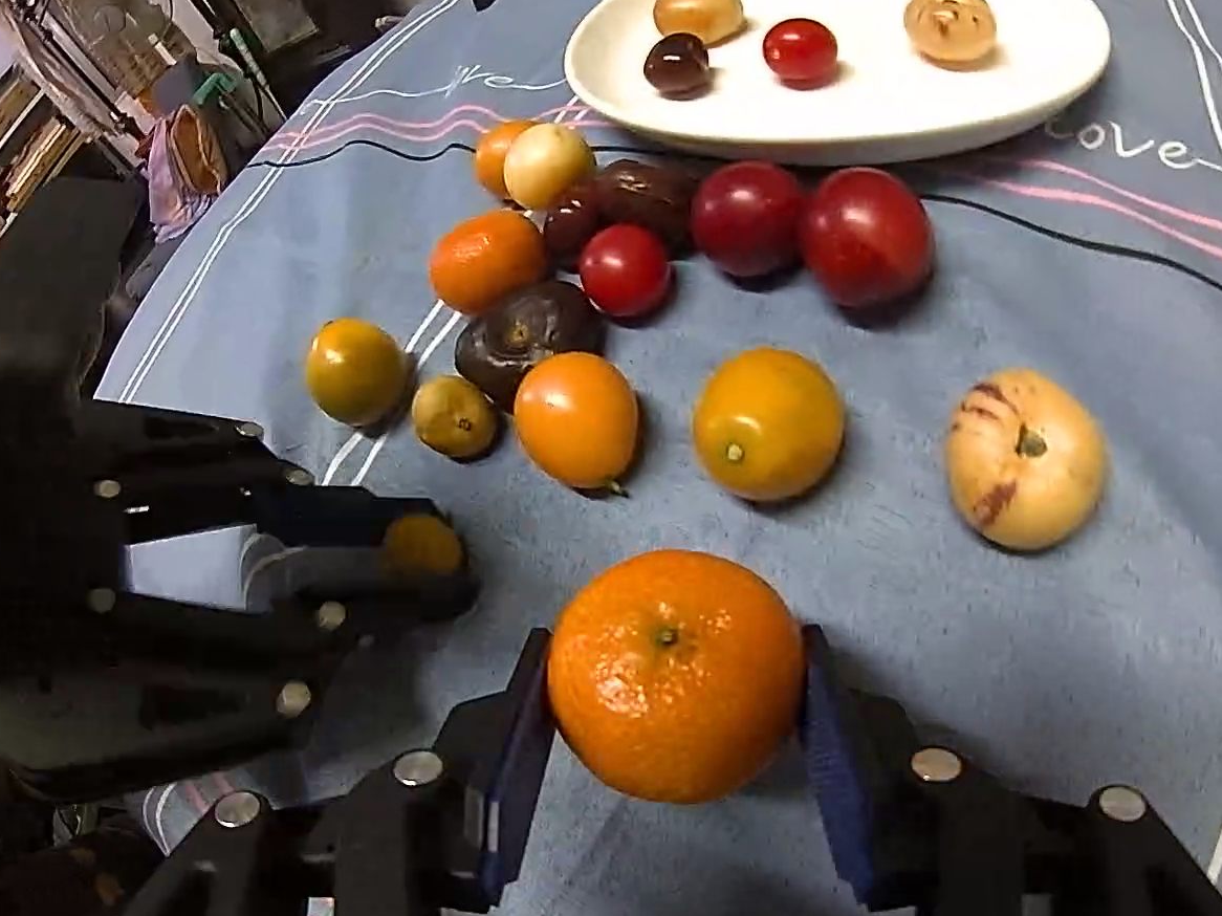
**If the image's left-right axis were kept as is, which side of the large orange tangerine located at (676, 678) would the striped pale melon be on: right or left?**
Right

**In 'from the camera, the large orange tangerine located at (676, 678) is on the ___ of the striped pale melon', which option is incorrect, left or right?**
Right

